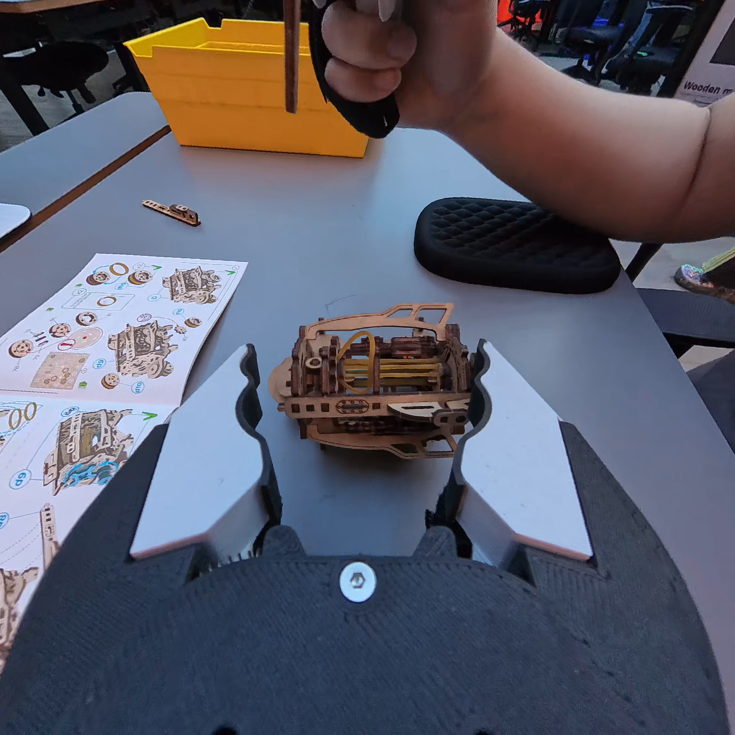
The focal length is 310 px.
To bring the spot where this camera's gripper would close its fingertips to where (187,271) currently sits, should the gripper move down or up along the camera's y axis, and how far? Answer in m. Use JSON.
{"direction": "up", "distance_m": 0.072}

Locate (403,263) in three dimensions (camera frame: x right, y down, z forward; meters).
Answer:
(0.034, -0.097, 0.289)

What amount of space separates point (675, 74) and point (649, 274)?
129.3 cm

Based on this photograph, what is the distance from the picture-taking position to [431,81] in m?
0.179

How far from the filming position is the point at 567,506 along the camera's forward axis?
65 mm

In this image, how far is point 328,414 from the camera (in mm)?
127

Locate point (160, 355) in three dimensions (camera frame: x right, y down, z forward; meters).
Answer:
(-0.143, -0.008, 0.213)

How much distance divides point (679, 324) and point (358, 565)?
56.0 cm

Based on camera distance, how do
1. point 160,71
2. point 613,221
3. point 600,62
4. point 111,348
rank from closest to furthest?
1. point 111,348
2. point 613,221
3. point 160,71
4. point 600,62

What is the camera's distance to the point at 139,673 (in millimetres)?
41

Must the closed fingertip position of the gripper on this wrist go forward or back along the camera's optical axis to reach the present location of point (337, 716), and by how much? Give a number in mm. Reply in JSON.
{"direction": "back", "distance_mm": 115}

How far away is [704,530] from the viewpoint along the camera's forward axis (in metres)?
0.161

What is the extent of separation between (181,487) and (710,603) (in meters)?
0.228

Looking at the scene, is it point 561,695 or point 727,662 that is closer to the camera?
point 561,695

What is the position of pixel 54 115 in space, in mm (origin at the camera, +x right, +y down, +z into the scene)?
(-2368, -1902, 2331)

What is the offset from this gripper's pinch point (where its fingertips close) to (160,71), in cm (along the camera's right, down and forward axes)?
(-24.4, -33.5, 21.1)

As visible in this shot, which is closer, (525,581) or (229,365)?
(525,581)

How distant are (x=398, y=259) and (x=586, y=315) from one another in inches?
6.58

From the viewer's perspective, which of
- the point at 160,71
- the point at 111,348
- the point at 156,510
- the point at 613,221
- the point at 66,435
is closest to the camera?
the point at 156,510

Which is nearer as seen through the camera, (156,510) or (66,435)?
(156,510)

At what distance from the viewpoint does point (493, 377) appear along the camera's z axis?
0.342 feet

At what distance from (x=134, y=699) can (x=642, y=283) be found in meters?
1.970

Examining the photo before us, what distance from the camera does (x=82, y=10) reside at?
160.2 cm

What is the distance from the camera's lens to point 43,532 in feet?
0.495

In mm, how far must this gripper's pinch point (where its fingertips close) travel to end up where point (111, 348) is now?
188

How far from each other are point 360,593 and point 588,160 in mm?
302

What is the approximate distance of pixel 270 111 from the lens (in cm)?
38.9
